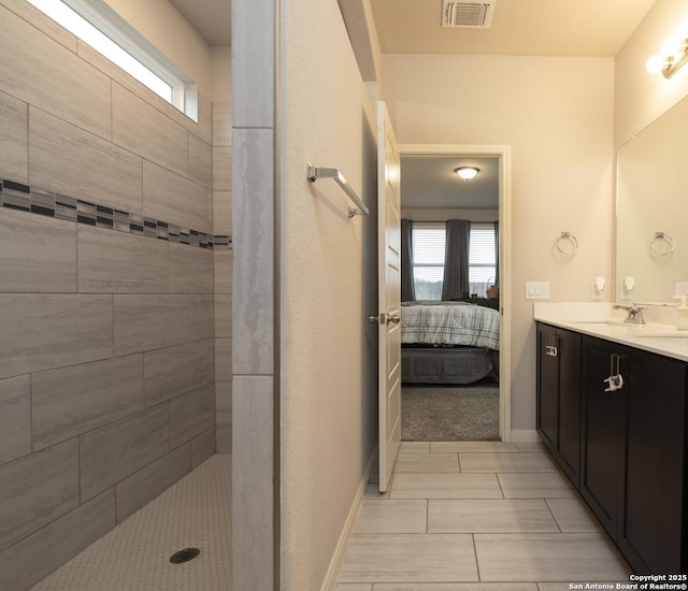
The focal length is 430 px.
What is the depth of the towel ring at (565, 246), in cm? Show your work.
Edge pixels: (565, 231), (565, 258)
Real size ≈ 18.6 cm
Size in pixels = 258 - 231 = 27 px
Depth = focal length · real size / size in pixels = 430 · 18.6 / 27 = 296.2 cm
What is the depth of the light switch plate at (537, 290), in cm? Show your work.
Edge pixels: (525, 291), (550, 291)
Real size ≈ 17.0 cm
Size in pixels = 550 - 525 = 25 px
Depth = focal length · real size / size in pixels = 430 · 17.0 / 25 = 292.4 cm
